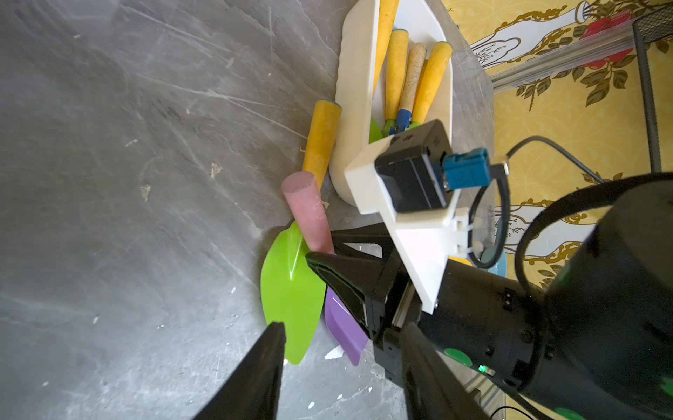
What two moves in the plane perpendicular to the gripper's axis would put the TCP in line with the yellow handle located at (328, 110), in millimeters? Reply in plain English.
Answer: To line the gripper up with the yellow handle located at (328, 110) in its own frame, it should move 8 millimeters to the left and 63 millimeters up.
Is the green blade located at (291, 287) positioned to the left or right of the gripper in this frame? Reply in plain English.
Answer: In this image, the green blade located at (291, 287) sits on the gripper's left.
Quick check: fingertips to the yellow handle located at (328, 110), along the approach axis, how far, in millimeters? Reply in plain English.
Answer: To be level with the yellow handle located at (328, 110), the gripper must still advance 165 millimeters.
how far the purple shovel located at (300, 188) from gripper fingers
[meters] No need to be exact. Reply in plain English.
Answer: The Euclidean distance from the gripper fingertips to the purple shovel located at (300, 188) is 0.11 meters.
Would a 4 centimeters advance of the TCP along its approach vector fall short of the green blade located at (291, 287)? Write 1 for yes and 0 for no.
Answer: 1
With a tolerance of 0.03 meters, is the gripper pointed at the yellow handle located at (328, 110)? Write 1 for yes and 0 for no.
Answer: 0
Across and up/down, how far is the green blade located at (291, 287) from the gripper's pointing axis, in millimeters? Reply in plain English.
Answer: The in-plane displacement from the gripper axis to the green blade located at (291, 287) amounts to 41 millimeters to the left and 71 millimeters down.
